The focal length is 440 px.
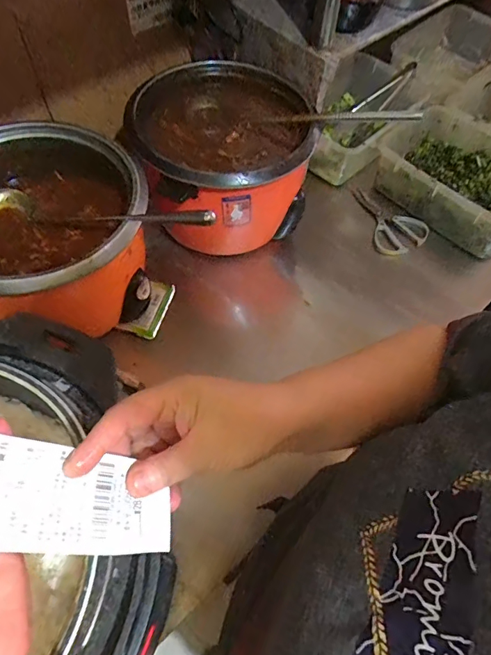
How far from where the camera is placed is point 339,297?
0.939m

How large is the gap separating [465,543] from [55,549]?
0.207 meters

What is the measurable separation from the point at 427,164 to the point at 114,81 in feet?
2.917

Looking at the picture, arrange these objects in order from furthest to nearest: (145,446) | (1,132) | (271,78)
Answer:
(271,78), (1,132), (145,446)

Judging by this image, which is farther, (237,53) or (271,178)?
(237,53)

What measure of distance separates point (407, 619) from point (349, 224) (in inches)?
33.14

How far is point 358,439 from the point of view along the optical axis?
0.339 m

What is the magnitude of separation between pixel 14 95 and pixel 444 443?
2.769 ft

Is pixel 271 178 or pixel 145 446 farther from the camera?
pixel 271 178

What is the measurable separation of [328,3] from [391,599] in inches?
34.02

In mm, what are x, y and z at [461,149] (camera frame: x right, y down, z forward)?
(602, -495, 1238)

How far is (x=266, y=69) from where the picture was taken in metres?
0.855

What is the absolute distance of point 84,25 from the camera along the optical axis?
725 mm

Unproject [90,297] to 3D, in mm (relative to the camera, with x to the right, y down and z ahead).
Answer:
(-256, -49, 735)

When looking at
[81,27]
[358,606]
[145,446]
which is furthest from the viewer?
[81,27]

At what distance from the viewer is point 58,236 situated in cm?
65.0

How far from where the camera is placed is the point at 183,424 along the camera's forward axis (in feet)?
0.921

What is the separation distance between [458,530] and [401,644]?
0.201 feet

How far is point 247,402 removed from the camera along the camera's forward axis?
0.288 metres

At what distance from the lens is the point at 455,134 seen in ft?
4.089

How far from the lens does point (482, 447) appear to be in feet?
0.825

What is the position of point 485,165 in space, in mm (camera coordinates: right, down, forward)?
(579, -391, 1073)

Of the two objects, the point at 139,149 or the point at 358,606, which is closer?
the point at 358,606
